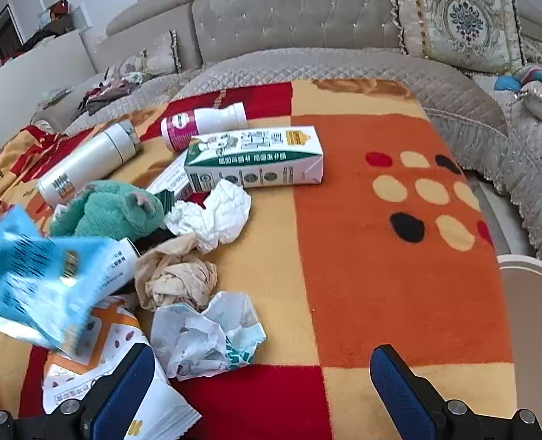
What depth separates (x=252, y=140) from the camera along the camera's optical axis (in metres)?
0.270

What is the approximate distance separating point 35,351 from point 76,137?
2.229 feet

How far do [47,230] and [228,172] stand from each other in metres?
0.321

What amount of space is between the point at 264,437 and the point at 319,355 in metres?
0.062

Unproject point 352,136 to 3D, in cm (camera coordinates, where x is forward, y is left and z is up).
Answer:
(34.3, -10.3, 10.9)

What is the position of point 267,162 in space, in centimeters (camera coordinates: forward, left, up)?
(25.9, 0.3, 5.3)

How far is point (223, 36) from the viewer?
1479mm

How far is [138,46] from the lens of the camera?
160.9 centimetres

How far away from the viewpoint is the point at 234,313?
17.0 centimetres

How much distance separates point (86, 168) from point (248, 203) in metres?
0.289

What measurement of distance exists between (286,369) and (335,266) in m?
0.085

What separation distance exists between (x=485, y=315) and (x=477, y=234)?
8.3 centimetres

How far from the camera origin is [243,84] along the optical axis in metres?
1.095

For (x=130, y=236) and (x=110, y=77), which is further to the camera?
(x=110, y=77)

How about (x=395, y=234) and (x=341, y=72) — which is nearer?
(x=395, y=234)

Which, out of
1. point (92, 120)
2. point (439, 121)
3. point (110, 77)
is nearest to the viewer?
point (439, 121)

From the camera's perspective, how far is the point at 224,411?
0.463 ft

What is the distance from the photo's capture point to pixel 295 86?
1.722ft

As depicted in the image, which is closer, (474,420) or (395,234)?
(474,420)

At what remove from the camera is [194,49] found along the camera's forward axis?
1.577 metres

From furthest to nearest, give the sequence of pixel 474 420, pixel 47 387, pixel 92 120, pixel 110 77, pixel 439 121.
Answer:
pixel 110 77 > pixel 92 120 > pixel 439 121 > pixel 47 387 > pixel 474 420

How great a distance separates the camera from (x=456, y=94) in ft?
2.839

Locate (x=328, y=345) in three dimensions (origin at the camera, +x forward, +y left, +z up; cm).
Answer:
(16.4, -3.7, -7.8)
